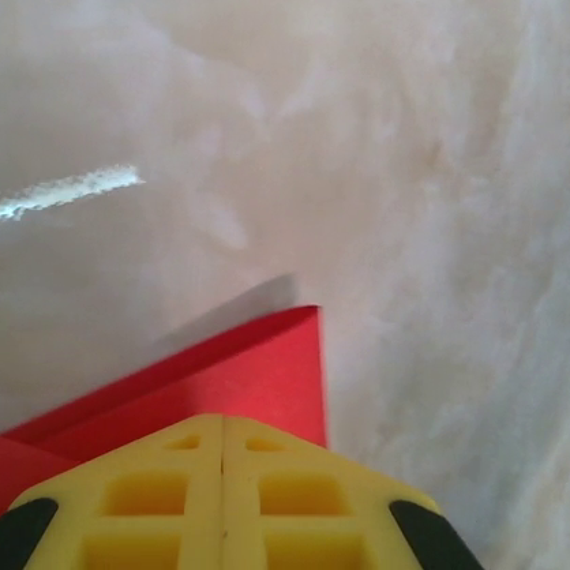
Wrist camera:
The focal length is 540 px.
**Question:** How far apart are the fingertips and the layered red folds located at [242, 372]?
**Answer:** Around 16 mm, I'd say.

